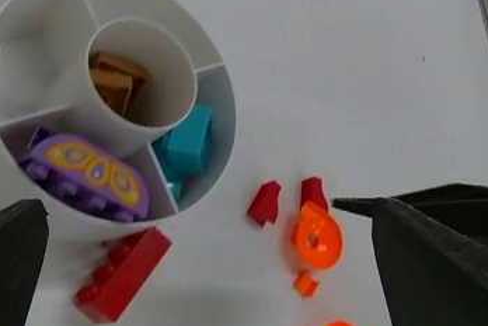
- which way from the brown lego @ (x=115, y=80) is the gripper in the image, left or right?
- right
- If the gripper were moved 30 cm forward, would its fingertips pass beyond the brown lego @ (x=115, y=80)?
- yes
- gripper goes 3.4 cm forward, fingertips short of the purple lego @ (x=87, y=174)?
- yes
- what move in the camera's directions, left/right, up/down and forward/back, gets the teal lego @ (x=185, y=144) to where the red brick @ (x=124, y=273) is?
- left: 3.9 cm, down: 7.8 cm and forward: 2.0 cm
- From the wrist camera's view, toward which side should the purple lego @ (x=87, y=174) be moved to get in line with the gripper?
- right
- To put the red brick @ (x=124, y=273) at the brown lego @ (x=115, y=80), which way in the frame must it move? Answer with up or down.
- up
